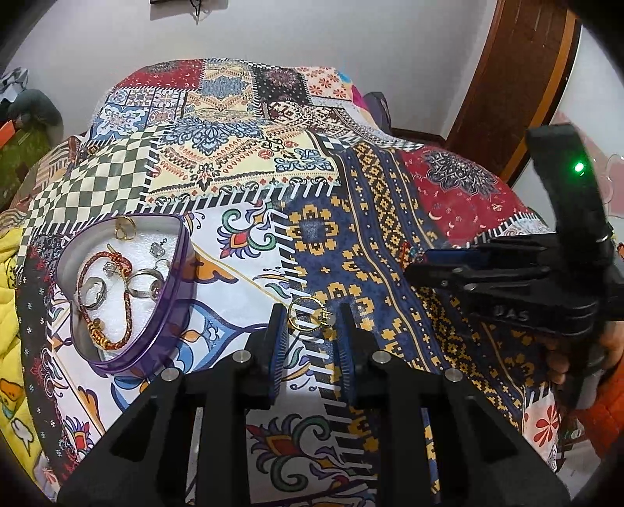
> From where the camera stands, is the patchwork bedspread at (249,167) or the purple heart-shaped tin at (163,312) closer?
purple heart-shaped tin
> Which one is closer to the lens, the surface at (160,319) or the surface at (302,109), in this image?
surface at (160,319)
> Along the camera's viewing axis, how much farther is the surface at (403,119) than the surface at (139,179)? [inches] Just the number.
57.8
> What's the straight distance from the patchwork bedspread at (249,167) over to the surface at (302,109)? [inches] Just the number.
16.1
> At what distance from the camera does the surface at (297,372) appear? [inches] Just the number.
4.8
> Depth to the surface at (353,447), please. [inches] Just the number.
3.7
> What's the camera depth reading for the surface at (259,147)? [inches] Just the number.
8.1
